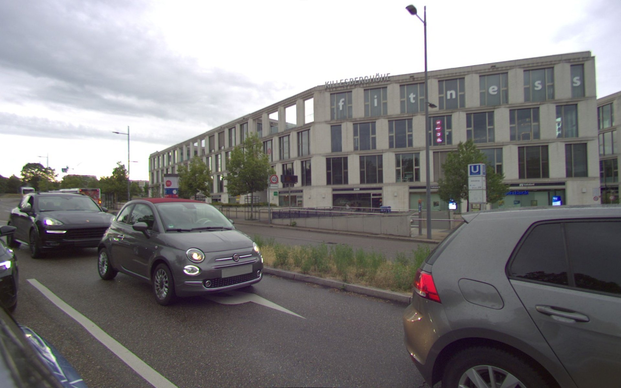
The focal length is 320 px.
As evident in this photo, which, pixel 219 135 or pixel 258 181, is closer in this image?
pixel 258 181

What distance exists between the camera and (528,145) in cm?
3393

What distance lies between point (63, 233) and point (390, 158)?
34413mm

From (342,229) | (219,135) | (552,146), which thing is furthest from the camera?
(219,135)

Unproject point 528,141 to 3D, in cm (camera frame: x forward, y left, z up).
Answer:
(3373, -2324, 528)

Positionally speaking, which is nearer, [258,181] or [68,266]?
[68,266]

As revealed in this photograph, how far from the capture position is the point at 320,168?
4052cm

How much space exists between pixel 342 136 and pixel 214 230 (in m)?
36.2

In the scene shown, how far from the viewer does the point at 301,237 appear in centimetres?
1516

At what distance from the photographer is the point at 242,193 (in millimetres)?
24253

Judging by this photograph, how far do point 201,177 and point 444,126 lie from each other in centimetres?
2679

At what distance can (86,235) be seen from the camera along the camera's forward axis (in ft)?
27.3

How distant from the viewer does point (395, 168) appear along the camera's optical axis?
38.1m

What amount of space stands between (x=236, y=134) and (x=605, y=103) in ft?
186

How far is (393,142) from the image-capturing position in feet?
125

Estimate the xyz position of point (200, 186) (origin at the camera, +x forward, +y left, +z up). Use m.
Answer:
(29.06, 9.51, 0.57)

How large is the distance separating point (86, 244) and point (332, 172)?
111 ft

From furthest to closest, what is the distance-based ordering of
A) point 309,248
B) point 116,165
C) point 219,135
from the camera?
point 219,135
point 116,165
point 309,248

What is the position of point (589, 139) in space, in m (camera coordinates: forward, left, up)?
(32.27, -28.35, 5.16)

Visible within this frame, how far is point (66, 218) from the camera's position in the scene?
814 cm

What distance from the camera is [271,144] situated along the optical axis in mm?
48916

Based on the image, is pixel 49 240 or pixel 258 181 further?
pixel 258 181

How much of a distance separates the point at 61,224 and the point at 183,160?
2811 inches
